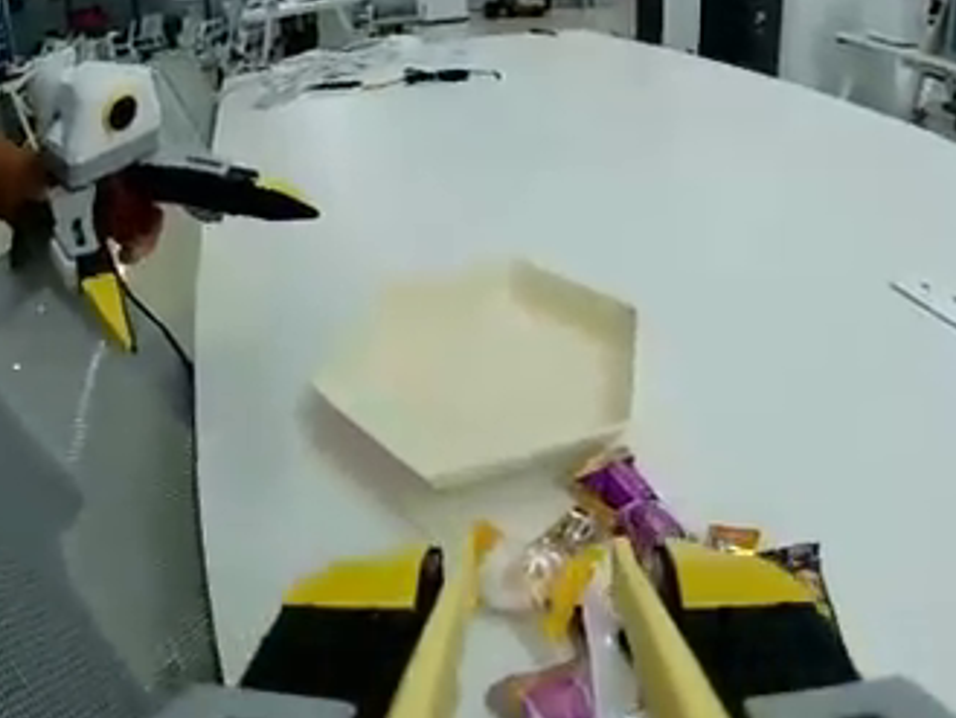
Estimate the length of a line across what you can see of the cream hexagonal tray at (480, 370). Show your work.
True span ≈ 20.5 cm
Edge pixels: (338, 406), (634, 332)
Apparent span = sqrt((634 - 338)^2 + (406 - 332)^2) = 305 px
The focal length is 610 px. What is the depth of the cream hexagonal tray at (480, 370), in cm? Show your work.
Distance = focal length * true span / apparent span = 610 * 20.5 / 305 = 41.0 cm
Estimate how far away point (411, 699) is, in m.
0.062
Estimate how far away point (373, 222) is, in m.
0.636
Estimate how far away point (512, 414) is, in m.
0.373
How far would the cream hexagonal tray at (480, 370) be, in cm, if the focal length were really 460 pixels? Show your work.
Distance = focal length * true span / apparent span = 460 * 20.5 / 305 = 30.9 cm
